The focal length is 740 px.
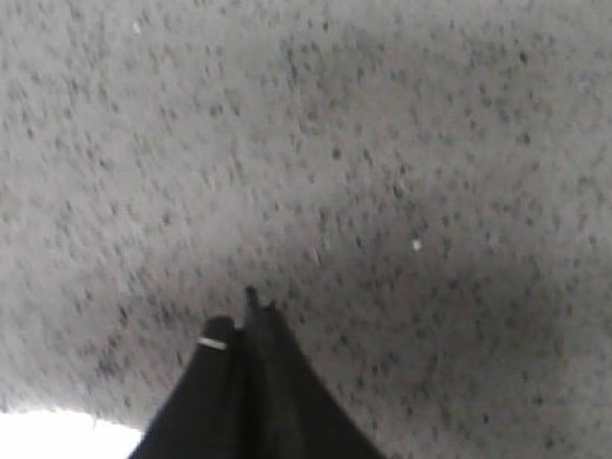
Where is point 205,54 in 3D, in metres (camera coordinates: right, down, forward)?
(-0.031, -0.055, 0.227)

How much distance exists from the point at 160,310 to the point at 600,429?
0.13 meters

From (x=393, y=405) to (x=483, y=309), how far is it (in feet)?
0.13

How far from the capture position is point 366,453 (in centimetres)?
7.9

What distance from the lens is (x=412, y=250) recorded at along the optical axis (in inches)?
9.08

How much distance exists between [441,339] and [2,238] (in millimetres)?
134

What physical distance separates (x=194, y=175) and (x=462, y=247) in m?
0.08

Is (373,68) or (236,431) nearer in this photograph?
(236,431)

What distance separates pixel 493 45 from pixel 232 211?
99 millimetres

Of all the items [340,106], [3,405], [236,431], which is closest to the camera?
[236,431]

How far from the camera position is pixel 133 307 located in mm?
217

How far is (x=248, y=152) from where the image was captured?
0.741 ft

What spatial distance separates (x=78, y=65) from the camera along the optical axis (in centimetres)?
22.0

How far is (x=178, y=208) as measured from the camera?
221mm

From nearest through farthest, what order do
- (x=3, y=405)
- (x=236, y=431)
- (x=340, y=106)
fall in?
(x=236, y=431) → (x=3, y=405) → (x=340, y=106)

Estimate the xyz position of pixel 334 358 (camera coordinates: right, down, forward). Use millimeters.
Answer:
(8, 38, 224)

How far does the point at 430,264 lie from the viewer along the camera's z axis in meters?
0.23

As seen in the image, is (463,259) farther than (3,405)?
Yes

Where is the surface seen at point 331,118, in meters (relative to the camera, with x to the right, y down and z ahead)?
(0.008, -0.035, 0.231)

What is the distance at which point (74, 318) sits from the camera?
8.43 inches

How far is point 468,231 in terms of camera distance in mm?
234

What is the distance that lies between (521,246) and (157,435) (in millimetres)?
176
